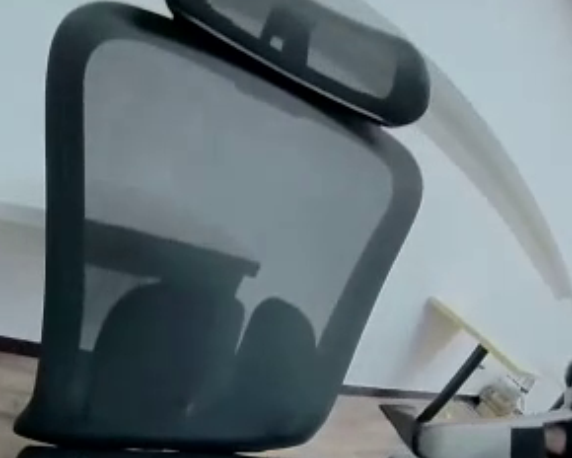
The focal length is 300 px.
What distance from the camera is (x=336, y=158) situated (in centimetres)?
43.5

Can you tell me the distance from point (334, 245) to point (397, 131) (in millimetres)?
932

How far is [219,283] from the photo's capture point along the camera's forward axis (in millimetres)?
340

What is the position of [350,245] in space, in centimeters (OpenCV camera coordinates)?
(9.1, 2.2, 44.9)

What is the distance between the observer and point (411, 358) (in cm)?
175.5

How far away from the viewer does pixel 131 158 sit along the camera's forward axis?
0.962ft

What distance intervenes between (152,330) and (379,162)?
1.289ft

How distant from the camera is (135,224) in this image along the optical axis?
0.290 m

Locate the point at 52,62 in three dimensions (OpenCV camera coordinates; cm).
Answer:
(-20.8, -18.7, 23.5)

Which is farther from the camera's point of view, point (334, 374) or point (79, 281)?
point (334, 374)

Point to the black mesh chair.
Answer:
[221,275]

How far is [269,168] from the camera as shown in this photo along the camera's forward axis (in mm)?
383

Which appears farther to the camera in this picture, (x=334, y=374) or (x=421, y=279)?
(x=421, y=279)

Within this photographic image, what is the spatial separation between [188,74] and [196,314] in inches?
10.82

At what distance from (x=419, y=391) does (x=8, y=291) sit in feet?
8.090

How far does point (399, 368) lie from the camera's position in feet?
5.704

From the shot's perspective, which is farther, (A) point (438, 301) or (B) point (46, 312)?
(A) point (438, 301)

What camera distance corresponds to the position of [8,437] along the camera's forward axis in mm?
420
